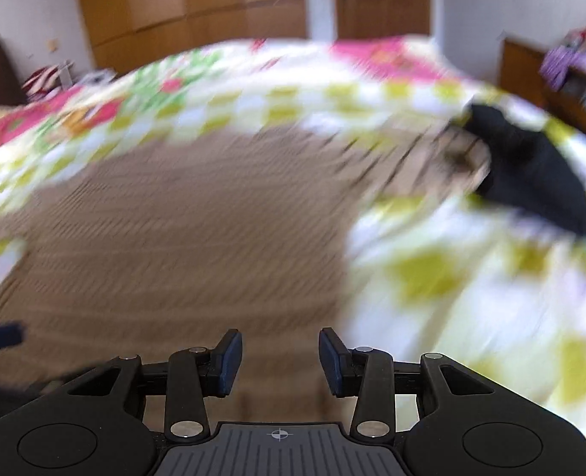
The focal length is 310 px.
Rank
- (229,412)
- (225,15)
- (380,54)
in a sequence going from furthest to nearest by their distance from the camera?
(225,15)
(380,54)
(229,412)

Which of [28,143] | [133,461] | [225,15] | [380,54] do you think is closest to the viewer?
[133,461]

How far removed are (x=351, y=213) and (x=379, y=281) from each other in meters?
0.081

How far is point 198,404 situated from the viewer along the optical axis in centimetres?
6.1

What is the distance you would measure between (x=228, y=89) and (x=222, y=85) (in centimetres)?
2.5

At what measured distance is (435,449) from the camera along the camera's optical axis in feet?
0.150

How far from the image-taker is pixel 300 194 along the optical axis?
32.2 cm

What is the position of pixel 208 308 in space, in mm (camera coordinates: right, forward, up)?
(-62, 224, -51)

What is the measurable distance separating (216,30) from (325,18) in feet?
3.188

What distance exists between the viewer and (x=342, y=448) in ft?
0.160

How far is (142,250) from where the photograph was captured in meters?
0.285

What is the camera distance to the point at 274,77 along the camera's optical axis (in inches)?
23.12

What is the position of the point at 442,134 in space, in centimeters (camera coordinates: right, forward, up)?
(18.5, 34.9, 13.0)

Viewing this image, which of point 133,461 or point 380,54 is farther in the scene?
point 380,54

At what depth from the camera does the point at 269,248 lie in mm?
269

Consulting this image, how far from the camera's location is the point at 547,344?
0.539ft

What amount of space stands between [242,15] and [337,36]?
3.072ft

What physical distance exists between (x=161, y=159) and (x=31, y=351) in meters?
0.321

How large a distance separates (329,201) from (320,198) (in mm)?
11

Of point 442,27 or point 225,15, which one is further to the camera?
point 442,27

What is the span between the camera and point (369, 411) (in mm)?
61

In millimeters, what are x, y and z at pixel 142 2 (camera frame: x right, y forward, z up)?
(-1048, 1625, 1722)

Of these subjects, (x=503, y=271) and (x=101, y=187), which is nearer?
(x=503, y=271)
